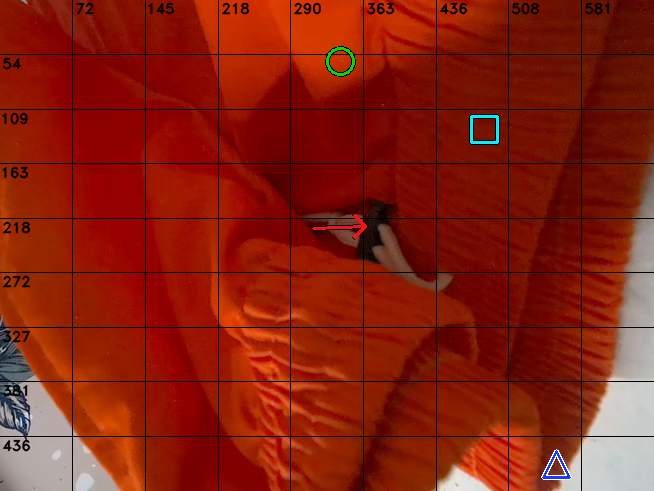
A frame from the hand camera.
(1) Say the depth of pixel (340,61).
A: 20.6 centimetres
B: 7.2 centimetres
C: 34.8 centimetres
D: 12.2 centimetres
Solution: D
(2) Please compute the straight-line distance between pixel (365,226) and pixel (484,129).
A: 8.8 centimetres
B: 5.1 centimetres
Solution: B
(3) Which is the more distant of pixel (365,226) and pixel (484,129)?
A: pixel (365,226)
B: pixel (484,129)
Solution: A
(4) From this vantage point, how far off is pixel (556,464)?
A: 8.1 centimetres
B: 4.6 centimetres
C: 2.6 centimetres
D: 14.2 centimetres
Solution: D
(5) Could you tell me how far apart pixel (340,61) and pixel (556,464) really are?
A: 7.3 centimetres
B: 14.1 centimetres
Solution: B
